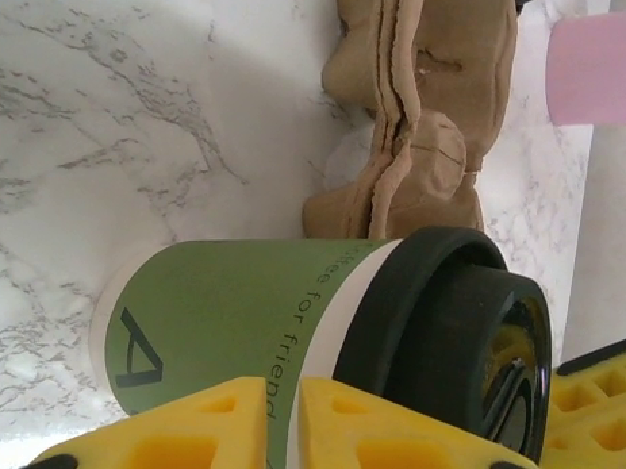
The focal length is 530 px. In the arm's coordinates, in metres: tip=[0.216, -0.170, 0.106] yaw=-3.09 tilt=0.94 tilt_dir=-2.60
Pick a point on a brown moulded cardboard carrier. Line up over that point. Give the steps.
Brown moulded cardboard carrier: at (422, 166)
Where the gripper would land: (34, 310)
Gap right in the image: about 0.139 m
Gap up in the image: about 0.045 m
Image right, in the arm's axes = (cos(yaw), sin(yaw)) = (cos(-3.09), sin(-3.09)) = (-0.999, -0.052)
Image up, in the arm's axes = (-sin(yaw), cos(yaw)) = (0.052, -0.999)
Move = gap right * image right + gap up * image up = 0.139 * (-0.999, -0.052) + 0.045 * (0.052, -0.999) = (-0.137, -0.052) m
New position = tip + move = (0.216, -0.170) + (-0.137, -0.052) = (0.079, -0.222) m
Length of the move = sqrt((-0.137)^2 + (-0.052)^2) = 0.147 m
Lined up to begin with (within 0.02 m)? 0.147 >= 0.02, so no
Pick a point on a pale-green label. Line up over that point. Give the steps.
Pale-green label: at (211, 312)
Where the gripper would land: (34, 310)
Gap right in the image: about 0.022 m
Gap up in the image: about 0.005 m
Image right, in the arm's axes = (cos(yaw), sin(yaw)) = (cos(-3.09), sin(-3.09)) = (-0.999, -0.052)
Image up, in the arm's axes = (-sin(yaw), cos(yaw)) = (0.052, -0.999)
Move = gap right * image right + gap up * image up = 0.022 * (-0.999, -0.052) + 0.005 * (0.052, -0.999) = (-0.022, -0.006) m
New position = tip + move = (0.216, -0.170) + (-0.022, -0.006) = (0.194, -0.176) m
Length of the move = sqrt((-0.022)^2 + (-0.006)^2) = 0.023 m
Lined up to begin with (within 0.02 m)? 0.023 >= 0.02, so no
